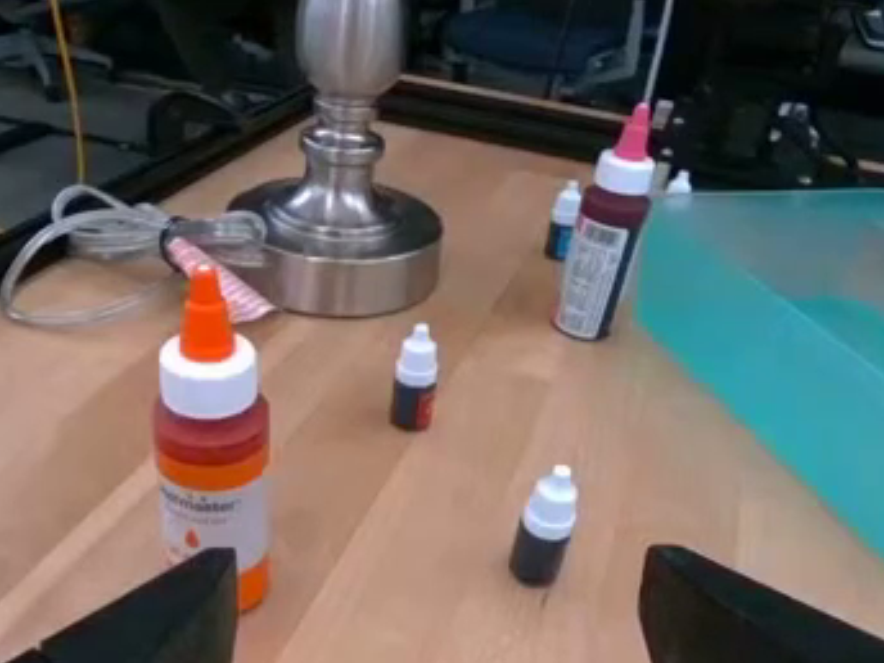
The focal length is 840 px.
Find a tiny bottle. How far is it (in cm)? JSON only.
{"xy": [420, 353], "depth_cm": 35.8}
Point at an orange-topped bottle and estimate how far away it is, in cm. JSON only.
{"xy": [214, 407], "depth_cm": 23.3}
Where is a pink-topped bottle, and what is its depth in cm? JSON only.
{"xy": [612, 214], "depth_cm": 41.2}
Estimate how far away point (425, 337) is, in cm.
35.9
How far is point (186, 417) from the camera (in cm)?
23.5
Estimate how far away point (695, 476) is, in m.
0.370
